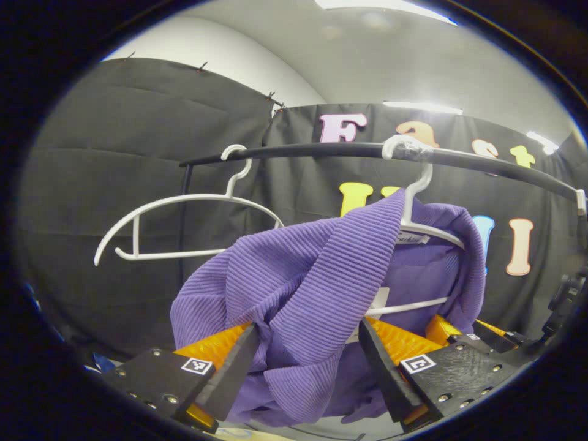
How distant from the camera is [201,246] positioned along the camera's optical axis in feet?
3.12

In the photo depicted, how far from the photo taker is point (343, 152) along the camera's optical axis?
0.20 meters

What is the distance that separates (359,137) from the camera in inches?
38.97

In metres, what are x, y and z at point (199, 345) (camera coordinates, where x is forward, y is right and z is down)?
(0.085, -0.059, 0.086)

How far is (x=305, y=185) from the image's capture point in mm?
1070

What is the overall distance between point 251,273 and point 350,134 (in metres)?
1.12

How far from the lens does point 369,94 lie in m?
2.34

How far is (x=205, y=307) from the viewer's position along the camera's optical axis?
135mm

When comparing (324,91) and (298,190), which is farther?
(324,91)

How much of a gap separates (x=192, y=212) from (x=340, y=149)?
0.93 meters

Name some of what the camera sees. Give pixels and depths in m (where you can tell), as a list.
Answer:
- white hanger (418, 229)
- black rail (309, 150): 0.223 m
- purple ribbed garment (302, 275)

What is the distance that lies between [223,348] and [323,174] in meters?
1.04

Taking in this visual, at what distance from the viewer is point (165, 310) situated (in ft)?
2.53

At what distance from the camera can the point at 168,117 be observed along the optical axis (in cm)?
74.1

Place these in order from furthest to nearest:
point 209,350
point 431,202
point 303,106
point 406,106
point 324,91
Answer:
1. point 324,91
2. point 303,106
3. point 406,106
4. point 431,202
5. point 209,350

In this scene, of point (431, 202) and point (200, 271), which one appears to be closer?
point (200, 271)

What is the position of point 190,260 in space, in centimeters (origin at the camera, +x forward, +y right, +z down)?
(90.9, -55.1, 23.7)

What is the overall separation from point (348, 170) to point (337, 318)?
0.99 m
